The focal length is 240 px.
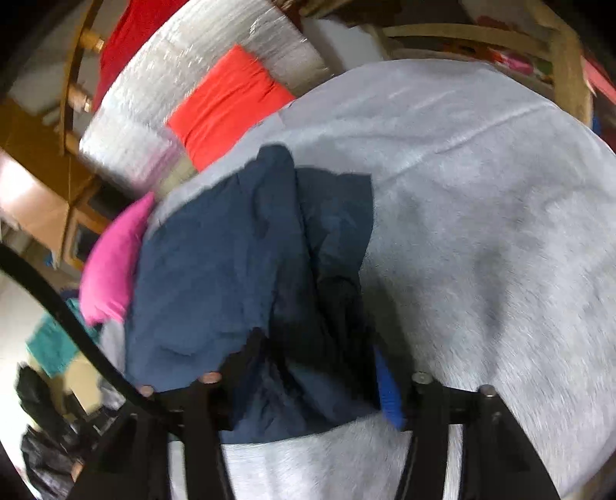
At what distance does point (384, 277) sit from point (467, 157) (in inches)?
5.56

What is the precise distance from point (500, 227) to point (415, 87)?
28.2 centimetres

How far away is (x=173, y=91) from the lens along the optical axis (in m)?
0.59

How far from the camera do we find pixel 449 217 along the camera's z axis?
0.16 m

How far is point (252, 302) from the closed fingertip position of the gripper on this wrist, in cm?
5.1

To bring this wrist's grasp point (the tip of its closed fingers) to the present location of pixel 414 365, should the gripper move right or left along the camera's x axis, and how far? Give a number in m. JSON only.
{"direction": "right", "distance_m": 0.063}

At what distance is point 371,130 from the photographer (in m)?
0.25

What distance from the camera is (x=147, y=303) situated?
248 mm

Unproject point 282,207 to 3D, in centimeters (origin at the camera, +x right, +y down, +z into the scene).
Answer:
(-2.4, -5.3, 19.1)

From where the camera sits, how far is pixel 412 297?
151 millimetres

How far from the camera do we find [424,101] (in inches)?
8.97

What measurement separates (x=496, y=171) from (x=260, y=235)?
210mm

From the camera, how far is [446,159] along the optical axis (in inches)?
6.97

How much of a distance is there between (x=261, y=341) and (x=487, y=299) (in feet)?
0.44

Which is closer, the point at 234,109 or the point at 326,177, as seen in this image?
the point at 326,177

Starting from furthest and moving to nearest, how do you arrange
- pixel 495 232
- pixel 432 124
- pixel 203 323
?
pixel 432 124
pixel 203 323
pixel 495 232

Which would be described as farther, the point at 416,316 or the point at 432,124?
the point at 432,124

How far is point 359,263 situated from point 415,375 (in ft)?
0.37

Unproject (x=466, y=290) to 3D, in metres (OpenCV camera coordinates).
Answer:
(0.101, 0.012, 0.129)

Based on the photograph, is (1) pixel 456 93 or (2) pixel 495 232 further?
(1) pixel 456 93

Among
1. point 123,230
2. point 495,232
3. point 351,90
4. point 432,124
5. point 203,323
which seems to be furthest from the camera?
point 123,230

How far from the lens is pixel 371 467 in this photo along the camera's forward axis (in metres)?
0.11

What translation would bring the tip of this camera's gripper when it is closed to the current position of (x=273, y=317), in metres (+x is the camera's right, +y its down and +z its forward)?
(-0.024, -0.008, 0.011)

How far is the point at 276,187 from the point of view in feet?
0.69

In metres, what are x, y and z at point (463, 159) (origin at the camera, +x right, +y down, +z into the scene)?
(0.139, -0.102, 0.166)

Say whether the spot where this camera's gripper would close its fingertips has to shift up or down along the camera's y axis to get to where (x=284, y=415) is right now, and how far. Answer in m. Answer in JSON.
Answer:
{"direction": "down", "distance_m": 0.052}

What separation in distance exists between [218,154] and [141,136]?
46.6 centimetres
